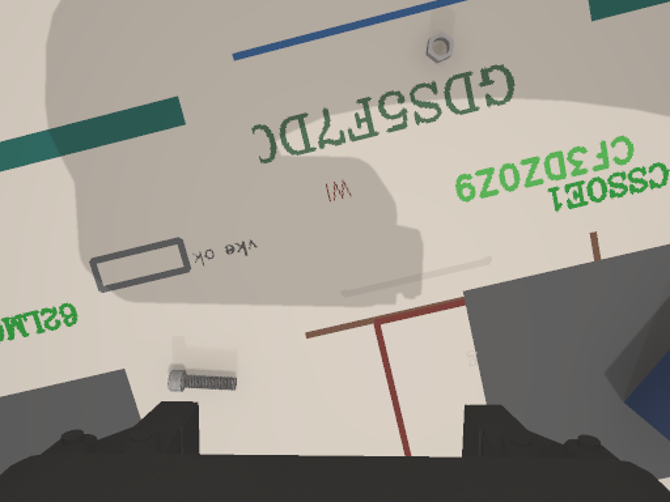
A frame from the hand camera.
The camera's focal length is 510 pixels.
Q: Tell me how far into the scene the bolt at [199, 382] sits, measured from the camera.
[A] 387 mm
[B] 223 mm
A: B
Q: I want to know how far the nut at [448, 43] is from the camera.
[A] 577 mm
[B] 975 mm
[C] 202 mm
[D] 342 mm
A: C
Q: The point at [289, 179] — depth?
[A] 215 mm
[B] 127 mm
[C] 365 mm
A: A
Q: What's the z-distance of the point at [77, 249] from the camera?
[A] 221 mm
[B] 102 mm
A: A
Q: I'm checking: the point at [538, 41] further than 410 mm from the camera?
[A] No
[B] Yes
A: A
